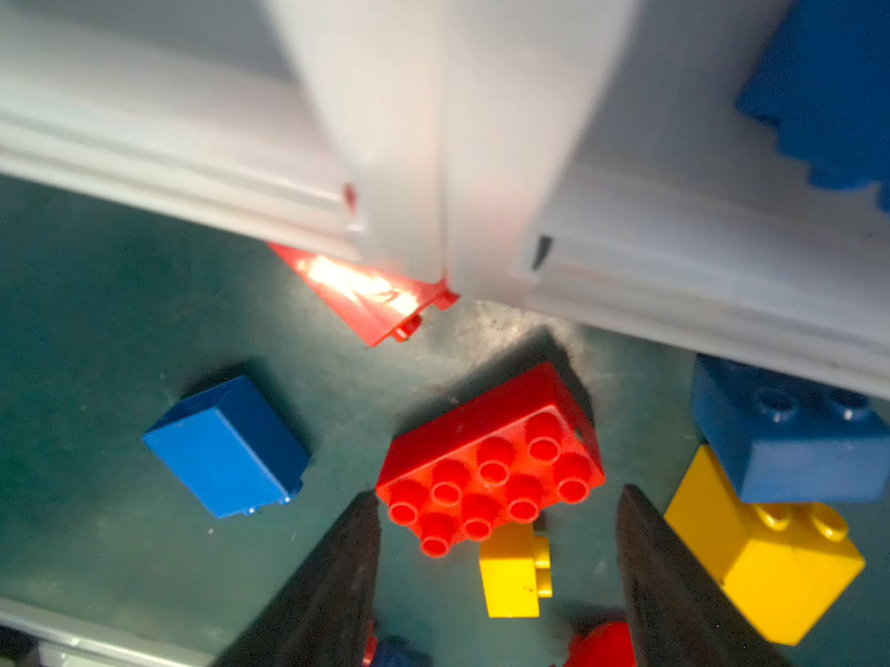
Input: Suppose the big yellow brick at [763, 547] stays put and the small yellow brick at [514, 571] gets nudged toward it. Seen from the camera, does the small yellow brick at [514, 571] slide left or right? Format: JSON
Output: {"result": "right"}
Input: A gripper sweeps horizontally across the image from the right edge to the left edge. Which does it pass first, the small yellow brick at [514, 571] or the big yellow brick at [763, 547]? Format: JSON
Output: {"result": "the big yellow brick"}
